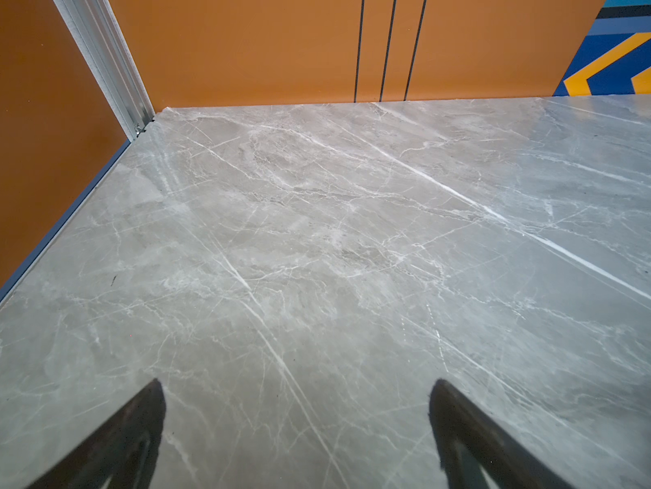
Input: Pixel (x=465, y=379) — depth? No need to be exact.
Output: 17 cm.
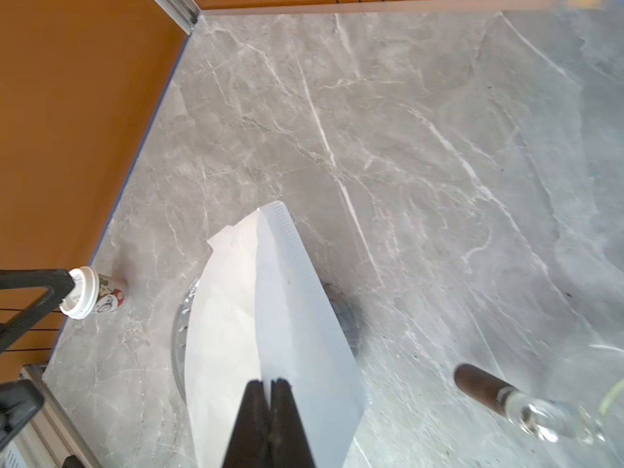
Input: Pixel (x=332, y=165) — depth? No need to be exact.
Output: 43 cm.
